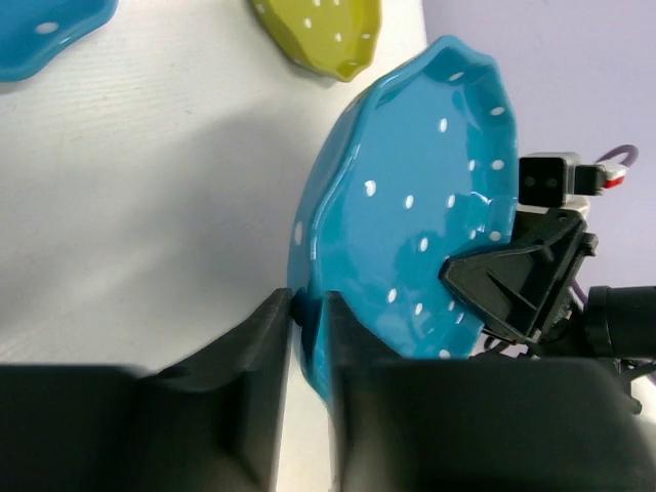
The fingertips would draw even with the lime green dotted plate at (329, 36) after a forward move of 27.5 cm.
